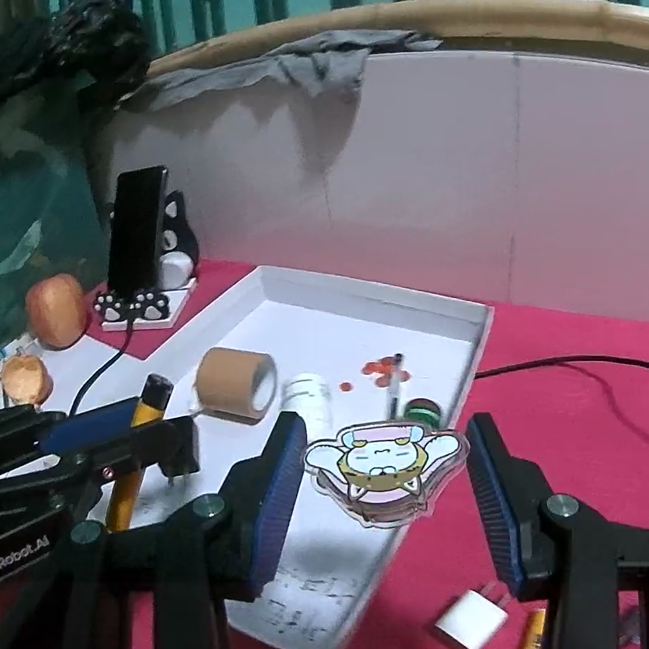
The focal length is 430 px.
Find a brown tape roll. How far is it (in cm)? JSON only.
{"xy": [234, 381], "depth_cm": 30.3}
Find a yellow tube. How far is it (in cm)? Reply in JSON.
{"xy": [156, 394], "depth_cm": 16.8}
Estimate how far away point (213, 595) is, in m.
0.062
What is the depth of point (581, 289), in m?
0.406
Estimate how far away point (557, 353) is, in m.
0.372
